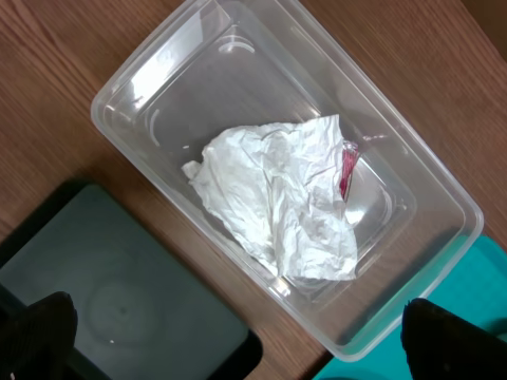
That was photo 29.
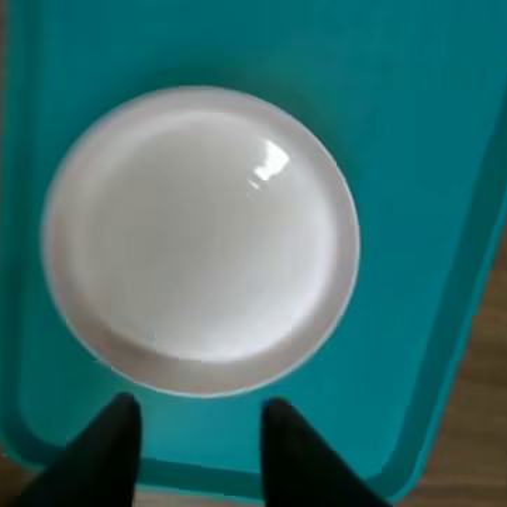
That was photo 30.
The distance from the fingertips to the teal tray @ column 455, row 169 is 26 cm.
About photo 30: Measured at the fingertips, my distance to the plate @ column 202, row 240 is 20 cm.
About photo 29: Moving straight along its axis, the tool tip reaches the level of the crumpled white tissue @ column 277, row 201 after 22 cm.
